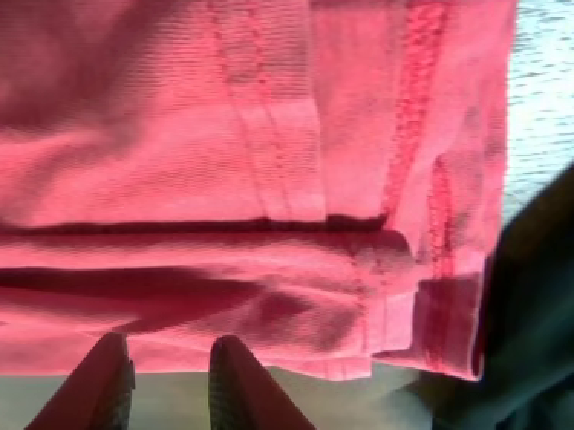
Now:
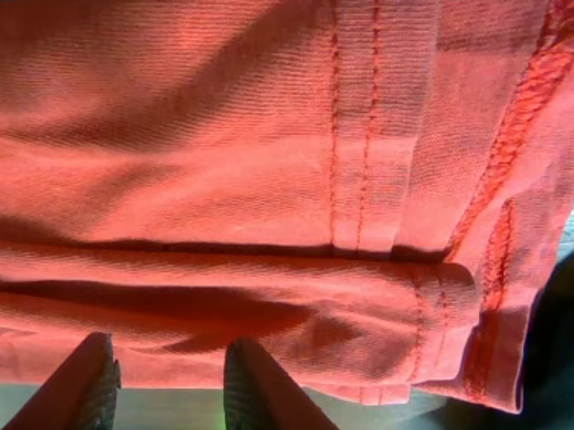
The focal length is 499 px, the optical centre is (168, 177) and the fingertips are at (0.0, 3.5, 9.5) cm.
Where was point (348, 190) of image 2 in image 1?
[264, 159]
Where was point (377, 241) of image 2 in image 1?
[308, 211]
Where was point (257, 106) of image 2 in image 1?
[151, 77]
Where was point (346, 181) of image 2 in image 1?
[260, 150]
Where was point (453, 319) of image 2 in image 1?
[391, 286]
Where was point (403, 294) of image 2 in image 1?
[340, 264]
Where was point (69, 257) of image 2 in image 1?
[15, 244]
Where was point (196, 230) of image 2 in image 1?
[131, 209]
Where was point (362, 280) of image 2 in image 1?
[298, 252]
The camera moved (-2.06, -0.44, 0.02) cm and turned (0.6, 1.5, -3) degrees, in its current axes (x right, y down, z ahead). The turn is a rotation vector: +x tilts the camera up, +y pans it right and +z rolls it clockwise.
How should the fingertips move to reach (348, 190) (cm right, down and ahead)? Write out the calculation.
In image 1: (264, 159)
Lens distortion: small
Corrected for the turn = (264, 159) rotated by (-0.6, -1.5, 3) degrees = (251, 169)
Disparity in x = 251 - 348 = -97 px
Pixels from centre = 251 - 168 = 83 px
Depth = (focal length × move right - pixels from centre × move ahead) / disparity = (499 × (-2.06) - 83 × 0.02) / (-97) = (-1027.94 - 1.66) / (-97) = -1029.6 / (-97) = 10.6 cm
Right of the camera = (x - centre x) × depth / focal length = (348 - 168) × 10.6 / 499 = 3.8 cm
Down from the camera = (y - centre y) × depth / focal length = (190 - 177) × 10.6 / 499 = 0.3 cm
From the fingertips = (right, down, depth) - fingertips = (3.8, 0.3, 10.6) - (0.0, 3.5, 9.5) = (3.8, -3.2, 1.1) cm
Between the fingers? no
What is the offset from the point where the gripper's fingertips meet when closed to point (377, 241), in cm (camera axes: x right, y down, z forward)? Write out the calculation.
In image 1: (308, 211)
Lens distortion: small
Corrected for the turn = (308, 211) rotated by (-0.6, -1.5, 3) degrees = (292, 223)
Disparity in x = 292 - 377 = -85 px
Pixels from centre = 292 - 168 = 124 px
Depth = (focal length × move right - pixels from centre × move ahead) / disparity = (499 × (-2.06) - 124 × 0.02) / (-85) = (-1027.94 - 2.48) / (-85) = -1030.42 / (-85) = 12.1 cm
Right of the camera = (x - centre x) × depth / focal length = (377 - 168) × 12.1 / 499 = 5.1 cm
Down from the camera = (y - centre y) × depth / focal length = (241 - 177) × 12.1 / 499 = 1.6 cm
From the fingertips = (right, down, depth) - fingertips = (5.1, 1.6, 12.1) - (0.0, 3.5, 9.5) = (5.1, -1.9, 2.6) cm
Between the fingers? no
